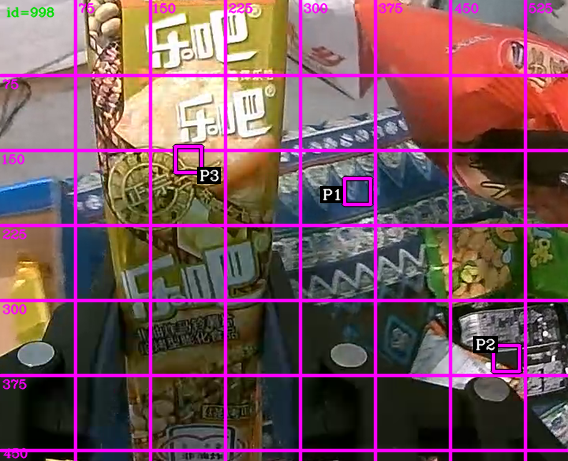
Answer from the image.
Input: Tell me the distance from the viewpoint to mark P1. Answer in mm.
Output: 387 mm.
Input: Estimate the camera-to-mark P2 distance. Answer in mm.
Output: 315 mm.
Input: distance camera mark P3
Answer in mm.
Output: 88 mm.
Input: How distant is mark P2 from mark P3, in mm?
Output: 309 mm.
